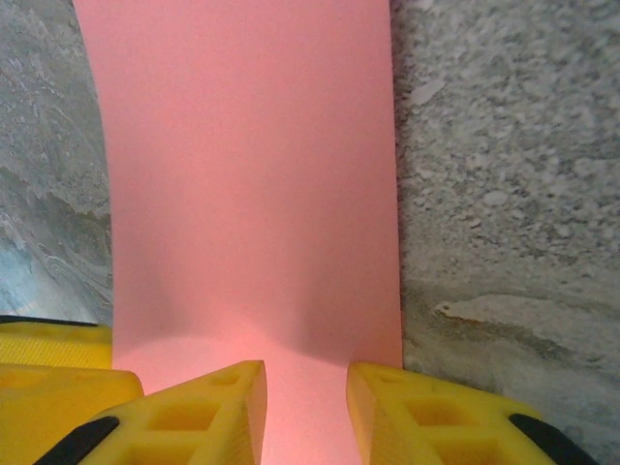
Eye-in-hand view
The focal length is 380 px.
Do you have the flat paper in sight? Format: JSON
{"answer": true}
